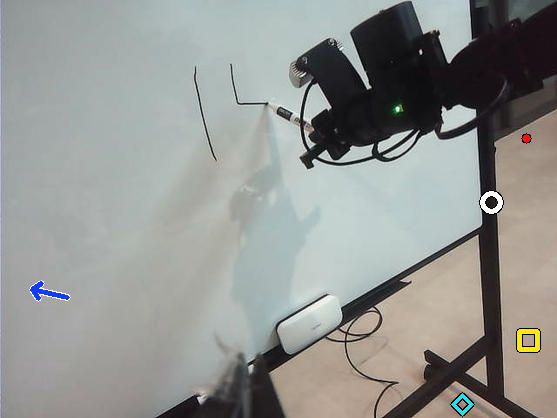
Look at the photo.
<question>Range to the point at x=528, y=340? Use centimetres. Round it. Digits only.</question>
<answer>144</answer>
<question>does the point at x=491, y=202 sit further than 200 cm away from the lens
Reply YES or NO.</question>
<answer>NO.</answer>
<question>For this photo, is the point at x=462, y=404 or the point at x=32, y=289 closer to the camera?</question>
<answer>point at x=32, y=289</answer>
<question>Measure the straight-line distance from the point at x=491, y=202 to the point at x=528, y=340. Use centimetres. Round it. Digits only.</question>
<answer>82</answer>
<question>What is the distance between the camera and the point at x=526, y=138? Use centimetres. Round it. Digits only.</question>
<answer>346</answer>
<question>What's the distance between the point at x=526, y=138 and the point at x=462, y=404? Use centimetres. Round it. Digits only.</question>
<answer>295</answer>
